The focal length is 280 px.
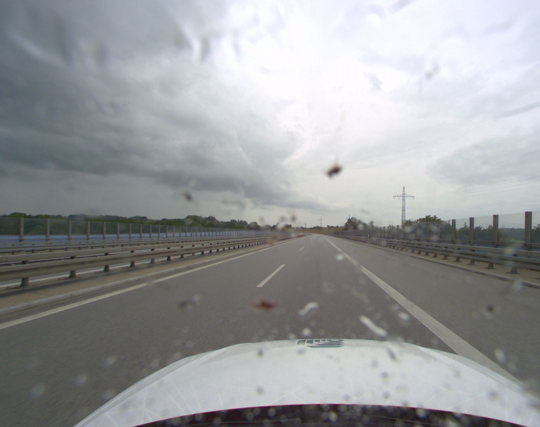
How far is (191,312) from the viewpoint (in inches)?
230

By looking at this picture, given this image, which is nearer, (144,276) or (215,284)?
(215,284)

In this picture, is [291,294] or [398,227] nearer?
[291,294]

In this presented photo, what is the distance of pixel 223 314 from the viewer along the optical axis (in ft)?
18.2

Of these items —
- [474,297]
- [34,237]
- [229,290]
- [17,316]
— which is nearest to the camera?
[474,297]

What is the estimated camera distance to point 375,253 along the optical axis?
20082mm

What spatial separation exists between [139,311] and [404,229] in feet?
78.8

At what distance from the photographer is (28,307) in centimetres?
680

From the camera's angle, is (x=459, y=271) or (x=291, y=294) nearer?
(x=291, y=294)

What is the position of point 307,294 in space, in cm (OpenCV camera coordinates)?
(96, 198, 684)

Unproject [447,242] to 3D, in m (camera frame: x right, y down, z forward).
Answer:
(11.02, 1.71, 15.99)

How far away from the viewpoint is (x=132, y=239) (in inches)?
1449

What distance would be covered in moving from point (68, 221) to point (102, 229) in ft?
12.8

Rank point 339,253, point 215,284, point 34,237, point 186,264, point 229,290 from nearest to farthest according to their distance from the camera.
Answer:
point 229,290 → point 215,284 → point 186,264 → point 339,253 → point 34,237

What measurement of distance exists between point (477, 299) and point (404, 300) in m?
1.59

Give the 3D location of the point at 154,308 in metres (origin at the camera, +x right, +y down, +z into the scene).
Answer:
(-2.35, 1.98, 6.33)

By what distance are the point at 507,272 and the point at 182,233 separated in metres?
45.7

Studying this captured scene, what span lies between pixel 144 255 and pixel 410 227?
20.1 metres

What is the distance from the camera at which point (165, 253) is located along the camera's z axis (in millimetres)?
13781

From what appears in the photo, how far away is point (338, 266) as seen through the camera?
12.6 m

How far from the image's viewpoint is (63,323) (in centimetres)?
552

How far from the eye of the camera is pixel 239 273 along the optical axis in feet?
37.7

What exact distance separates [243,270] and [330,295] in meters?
6.07
